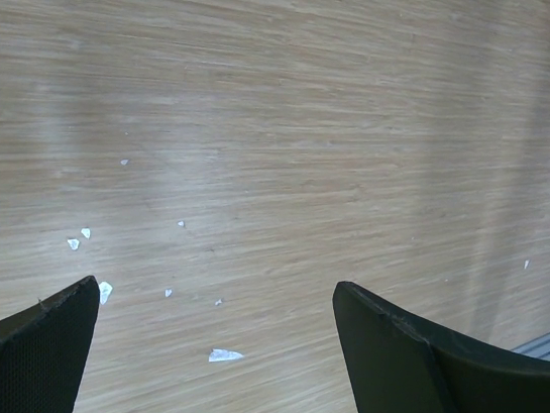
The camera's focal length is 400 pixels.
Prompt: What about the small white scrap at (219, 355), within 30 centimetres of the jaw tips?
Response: yes

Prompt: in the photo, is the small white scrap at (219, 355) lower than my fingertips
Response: yes

